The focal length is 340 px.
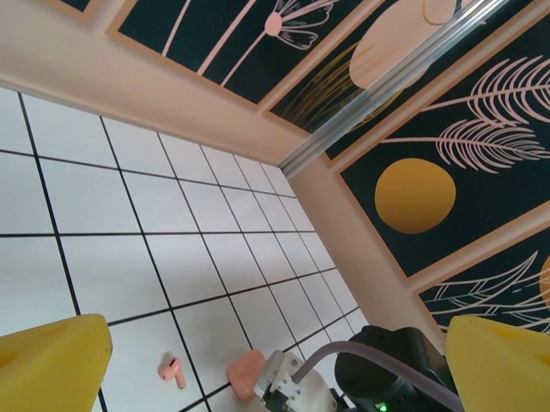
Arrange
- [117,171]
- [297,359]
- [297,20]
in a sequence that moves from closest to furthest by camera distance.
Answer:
[297,359] < [117,171] < [297,20]

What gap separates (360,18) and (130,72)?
414mm

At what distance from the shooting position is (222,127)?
2.283 ft

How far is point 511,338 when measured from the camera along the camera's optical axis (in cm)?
7.6

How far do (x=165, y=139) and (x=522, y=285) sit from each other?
73.7cm

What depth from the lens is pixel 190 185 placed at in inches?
21.74

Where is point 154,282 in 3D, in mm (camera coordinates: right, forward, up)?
(-137, 389, -86)

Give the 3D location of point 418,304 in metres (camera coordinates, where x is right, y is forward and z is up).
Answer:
(0.332, 0.770, -0.220)

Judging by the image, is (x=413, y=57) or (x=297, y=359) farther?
(x=413, y=57)

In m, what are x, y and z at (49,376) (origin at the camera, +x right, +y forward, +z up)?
(-0.046, 0.069, -0.034)

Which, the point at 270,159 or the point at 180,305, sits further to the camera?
the point at 270,159

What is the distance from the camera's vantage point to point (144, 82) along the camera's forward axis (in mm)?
514

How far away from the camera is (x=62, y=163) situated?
1.274ft

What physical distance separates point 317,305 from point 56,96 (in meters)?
0.53

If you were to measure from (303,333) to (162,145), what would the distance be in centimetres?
38.3

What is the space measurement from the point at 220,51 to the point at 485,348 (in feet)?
1.80

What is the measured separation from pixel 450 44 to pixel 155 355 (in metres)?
0.84

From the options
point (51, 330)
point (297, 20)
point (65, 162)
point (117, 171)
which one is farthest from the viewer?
point (297, 20)

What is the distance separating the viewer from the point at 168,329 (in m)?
0.37

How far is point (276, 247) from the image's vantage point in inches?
25.30

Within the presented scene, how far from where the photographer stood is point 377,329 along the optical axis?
267mm

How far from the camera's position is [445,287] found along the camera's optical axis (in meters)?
0.74

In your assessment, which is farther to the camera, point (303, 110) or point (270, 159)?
point (270, 159)
